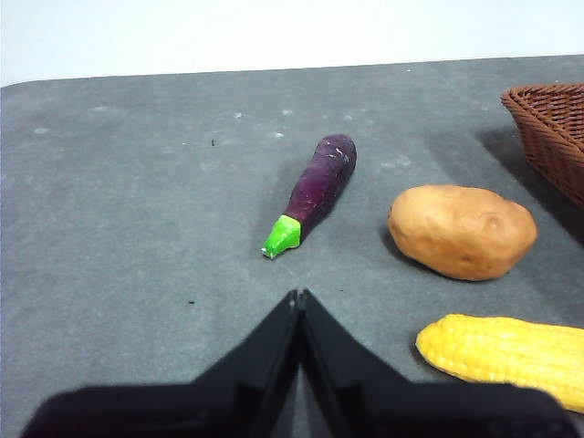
Where along the depth axis is point 507,46, counting from the camera?
A. 126.1 cm B. 218.4 cm C. 378.3 cm D. 72.8 cm
D. 72.8 cm
distance camera point 490,46
A. 72.4 cm B. 33.2 cm
A. 72.4 cm
camera to point 431,175 distance pls
A. 41.0 cm B. 63.9 cm
A. 41.0 cm
